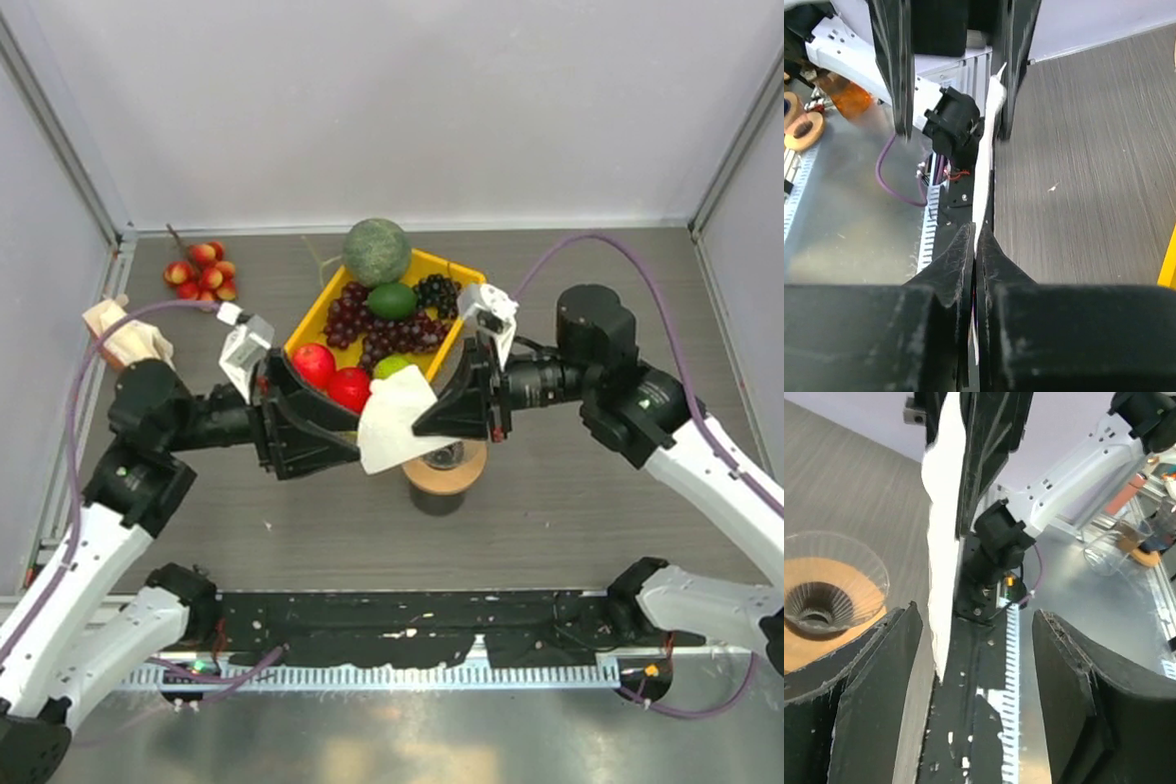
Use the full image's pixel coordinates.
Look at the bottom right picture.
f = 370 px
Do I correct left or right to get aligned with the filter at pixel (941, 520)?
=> left
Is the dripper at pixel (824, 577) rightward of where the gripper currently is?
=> no
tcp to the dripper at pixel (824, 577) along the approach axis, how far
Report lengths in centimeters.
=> 13.2
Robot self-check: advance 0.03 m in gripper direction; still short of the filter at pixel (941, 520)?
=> no
